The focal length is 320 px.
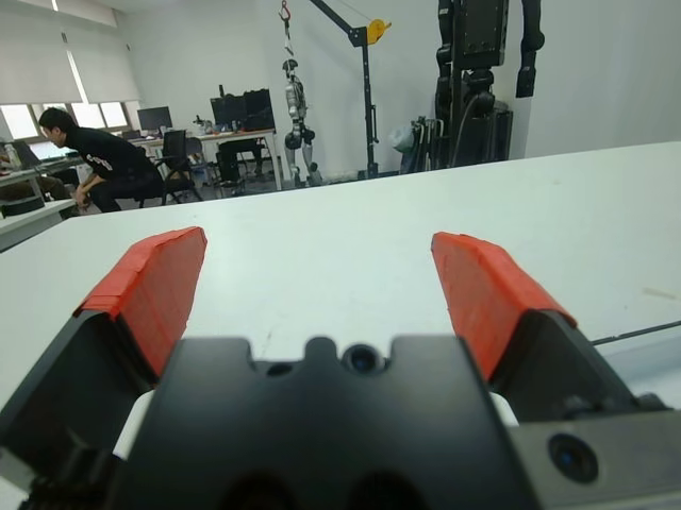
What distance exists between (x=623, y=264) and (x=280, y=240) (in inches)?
13.81

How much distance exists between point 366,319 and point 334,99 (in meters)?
3.66

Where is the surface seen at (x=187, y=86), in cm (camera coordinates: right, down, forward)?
(-169.7, -232.1, 409.2)

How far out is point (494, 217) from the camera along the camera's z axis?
406 millimetres

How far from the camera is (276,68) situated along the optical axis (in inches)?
122.94

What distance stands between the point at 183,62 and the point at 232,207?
4422 mm

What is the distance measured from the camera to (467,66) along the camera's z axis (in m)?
1.52

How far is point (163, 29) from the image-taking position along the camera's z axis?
380.7cm

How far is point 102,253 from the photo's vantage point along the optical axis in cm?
46.1

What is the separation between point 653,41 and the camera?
1740 millimetres

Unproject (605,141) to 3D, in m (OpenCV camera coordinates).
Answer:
(1.860, -0.816, 2.035)

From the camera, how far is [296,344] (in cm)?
22.9

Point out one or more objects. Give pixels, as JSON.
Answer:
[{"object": "seated person", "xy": [97, 158]}]

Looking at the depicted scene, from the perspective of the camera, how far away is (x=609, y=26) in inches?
69.53

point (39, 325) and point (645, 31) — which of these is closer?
point (39, 325)

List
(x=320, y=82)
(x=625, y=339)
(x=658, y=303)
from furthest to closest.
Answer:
(x=320, y=82) → (x=658, y=303) → (x=625, y=339)

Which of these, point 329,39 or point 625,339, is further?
point 329,39

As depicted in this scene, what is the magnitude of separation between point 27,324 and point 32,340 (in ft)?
0.13
